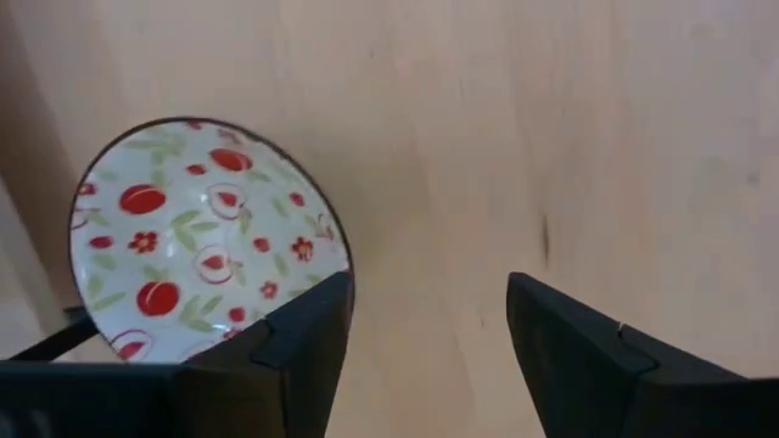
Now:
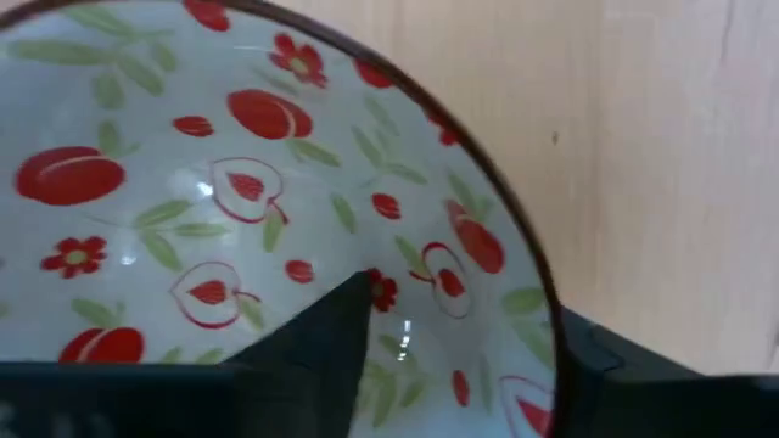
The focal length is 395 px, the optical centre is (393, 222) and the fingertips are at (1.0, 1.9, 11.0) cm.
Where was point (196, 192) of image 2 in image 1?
[202, 205]
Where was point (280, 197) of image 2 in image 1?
[246, 202]
